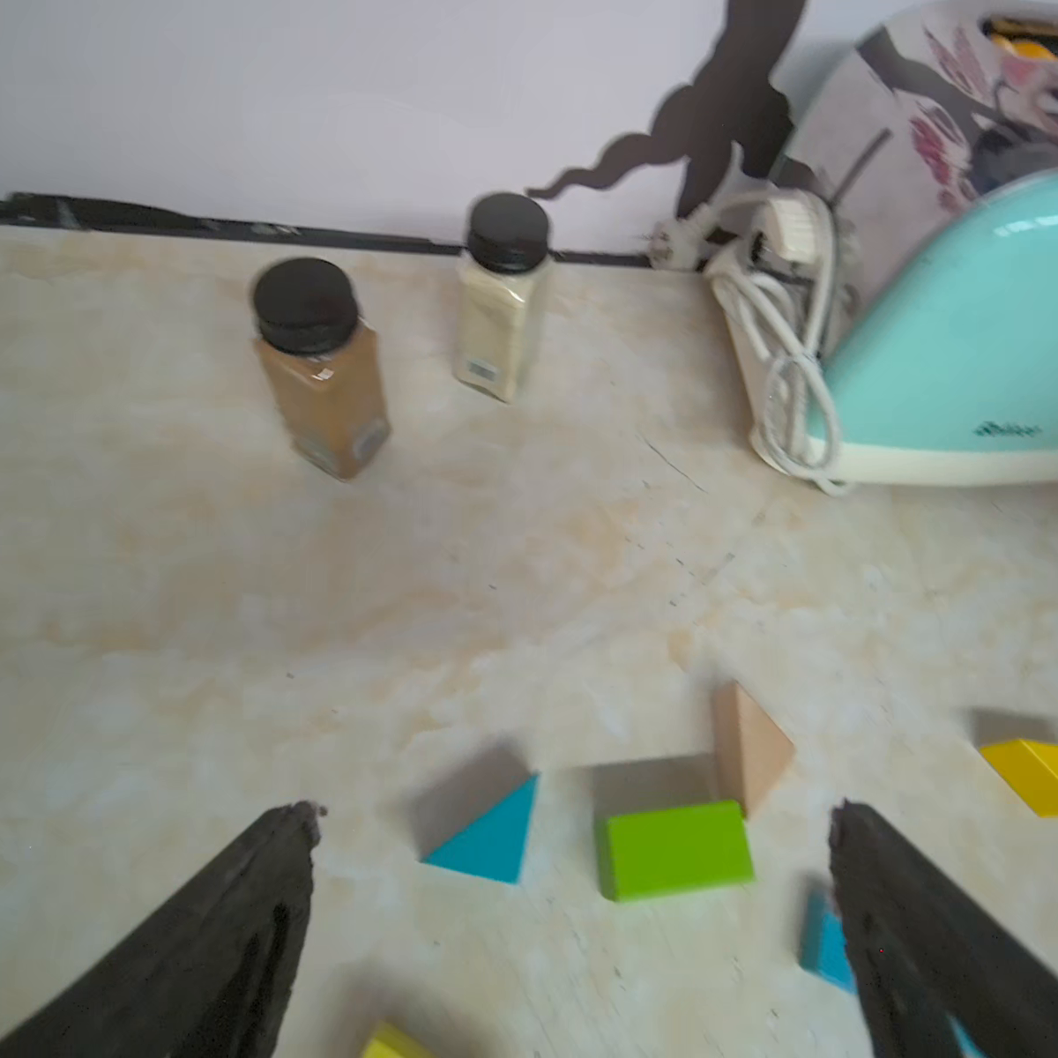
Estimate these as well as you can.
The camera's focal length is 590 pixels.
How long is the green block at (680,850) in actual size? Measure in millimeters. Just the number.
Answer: 63
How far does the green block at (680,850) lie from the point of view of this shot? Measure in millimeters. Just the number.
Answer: 243
